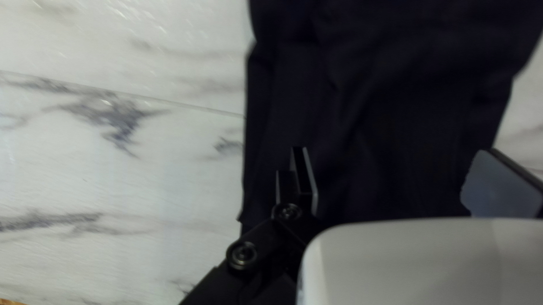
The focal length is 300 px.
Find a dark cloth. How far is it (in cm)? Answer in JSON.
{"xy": [396, 84], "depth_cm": 20.9}
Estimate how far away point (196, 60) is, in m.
0.22
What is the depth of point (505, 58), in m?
0.20
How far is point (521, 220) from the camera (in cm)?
8.1
